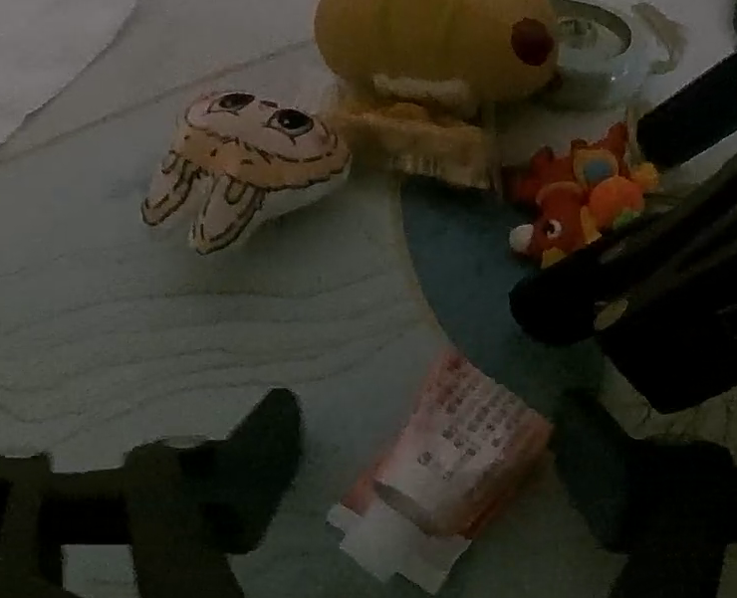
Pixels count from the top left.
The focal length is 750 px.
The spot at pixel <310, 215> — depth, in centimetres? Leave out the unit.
21.4
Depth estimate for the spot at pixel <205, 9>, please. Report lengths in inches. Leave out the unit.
11.3
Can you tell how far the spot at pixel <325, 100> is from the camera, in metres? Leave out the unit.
0.245
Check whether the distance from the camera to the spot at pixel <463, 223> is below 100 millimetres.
no
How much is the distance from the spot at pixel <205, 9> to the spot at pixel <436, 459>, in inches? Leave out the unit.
8.8
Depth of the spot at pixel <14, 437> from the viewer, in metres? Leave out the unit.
0.176
